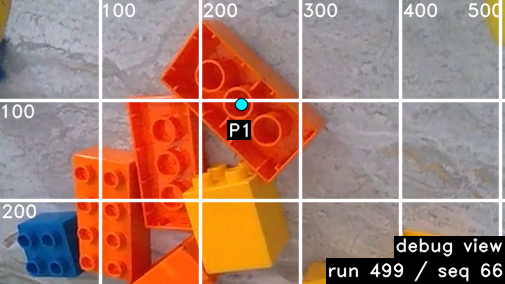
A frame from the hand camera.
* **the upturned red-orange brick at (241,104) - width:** 3 cm.
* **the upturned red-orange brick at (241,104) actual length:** 6 cm.
